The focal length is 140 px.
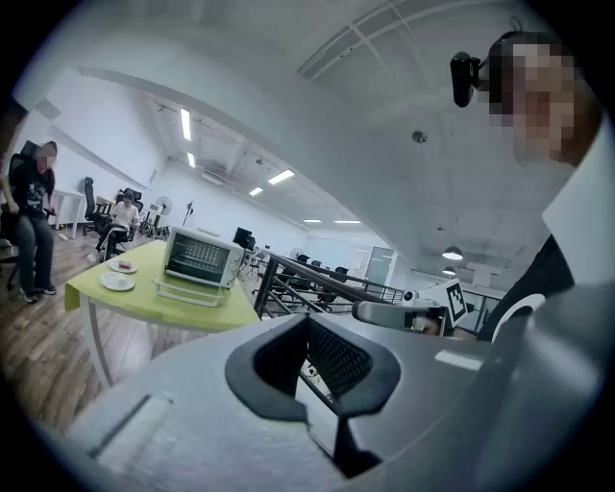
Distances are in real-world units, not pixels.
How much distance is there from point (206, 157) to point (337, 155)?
221.32 inches

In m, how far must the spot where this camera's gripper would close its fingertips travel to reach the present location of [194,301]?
0.688

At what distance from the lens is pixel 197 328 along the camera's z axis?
42.3 cm

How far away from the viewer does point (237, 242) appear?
3.440 metres

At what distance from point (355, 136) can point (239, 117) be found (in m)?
1.392

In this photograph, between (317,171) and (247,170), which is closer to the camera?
(317,171)

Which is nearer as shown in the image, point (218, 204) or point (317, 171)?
point (317, 171)

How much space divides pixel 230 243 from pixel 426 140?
2446 millimetres

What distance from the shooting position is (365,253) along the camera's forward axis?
5687 mm

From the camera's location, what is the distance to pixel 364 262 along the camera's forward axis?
559.3 cm

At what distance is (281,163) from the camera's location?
4219 mm

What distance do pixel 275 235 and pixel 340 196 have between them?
4.977 meters

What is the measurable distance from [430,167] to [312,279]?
260.7 cm

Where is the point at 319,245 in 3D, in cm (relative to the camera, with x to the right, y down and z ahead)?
(56.5, 10.0, 679.3)

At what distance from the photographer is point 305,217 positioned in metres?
6.986

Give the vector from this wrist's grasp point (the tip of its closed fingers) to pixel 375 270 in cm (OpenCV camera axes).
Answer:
(262.0, 100.2, 516.8)

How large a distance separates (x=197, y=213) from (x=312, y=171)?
560.0cm

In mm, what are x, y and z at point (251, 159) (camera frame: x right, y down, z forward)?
(-1894, -2817, 4317)

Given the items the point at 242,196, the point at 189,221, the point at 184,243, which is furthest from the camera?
the point at 242,196

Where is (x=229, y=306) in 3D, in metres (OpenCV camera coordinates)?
(-0.393, 0.316, 0.644)

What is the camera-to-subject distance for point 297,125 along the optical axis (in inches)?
53.85

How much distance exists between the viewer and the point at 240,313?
620 millimetres

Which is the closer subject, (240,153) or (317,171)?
(317,171)

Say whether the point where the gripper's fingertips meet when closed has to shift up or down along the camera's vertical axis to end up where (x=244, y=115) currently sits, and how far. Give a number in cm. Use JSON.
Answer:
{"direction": "up", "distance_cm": 140.8}

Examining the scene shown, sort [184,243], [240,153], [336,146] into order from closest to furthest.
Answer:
1. [184,243]
2. [336,146]
3. [240,153]

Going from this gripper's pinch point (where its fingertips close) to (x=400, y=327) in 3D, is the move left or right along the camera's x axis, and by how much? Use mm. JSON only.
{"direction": "right", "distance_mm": 118}

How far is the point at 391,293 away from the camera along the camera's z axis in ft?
15.846
